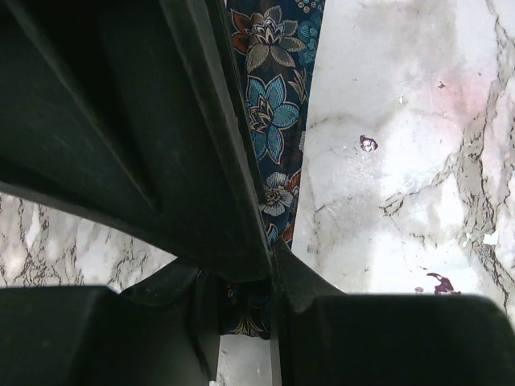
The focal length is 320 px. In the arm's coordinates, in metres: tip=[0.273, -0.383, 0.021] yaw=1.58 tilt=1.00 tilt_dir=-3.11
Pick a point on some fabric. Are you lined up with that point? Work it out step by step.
Fabric: at (276, 34)
Where the gripper would land if it went straight down: (247, 236)
Offset right in the picture ≈ 0.016 m
Offset up in the picture ≈ 0.096 m
Picture right, in the arm's axes = (cos(yaw), sin(yaw)) = (cos(1.58), sin(1.58)) = (-0.009, 1.000)
Picture up, in the arm's axes = (-sin(yaw), cos(yaw)) = (-1.000, -0.009)
Move = offset right * picture right + offset up * picture up = 0.016 * (-0.009, 1.000) + 0.096 * (-1.000, -0.009) = (-0.096, 0.015) m
Target = tip + move = (0.273, -0.383) + (-0.096, 0.015) = (0.177, -0.368) m
Length of the move = sqrt((-0.096)^2 + 0.015^2) = 0.097 m
Lined up (within 0.02 m)? 0.097 >= 0.02, so no
